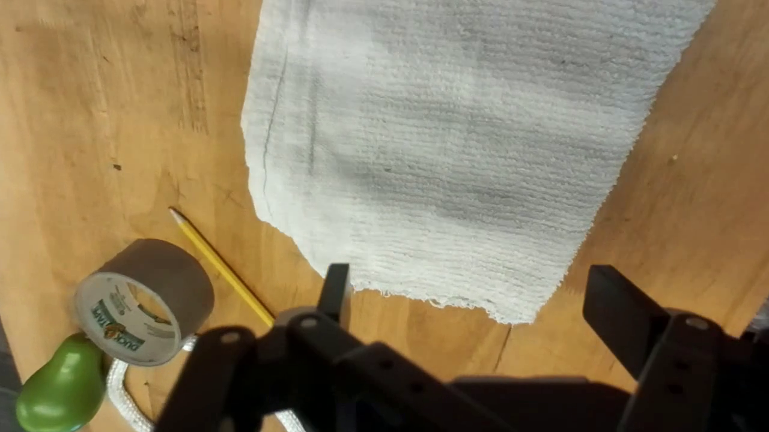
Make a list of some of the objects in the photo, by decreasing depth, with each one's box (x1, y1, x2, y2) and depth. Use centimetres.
- white rope: [106, 335, 305, 432]; 44.7 cm
- green pear: [16, 333, 105, 432]; 40.4 cm
- gray duct tape roll: [74, 239, 214, 366]; 38.9 cm
- yellow pencil: [169, 208, 275, 326]; 33.8 cm
- white towel: [242, 0, 713, 323]; 26.0 cm

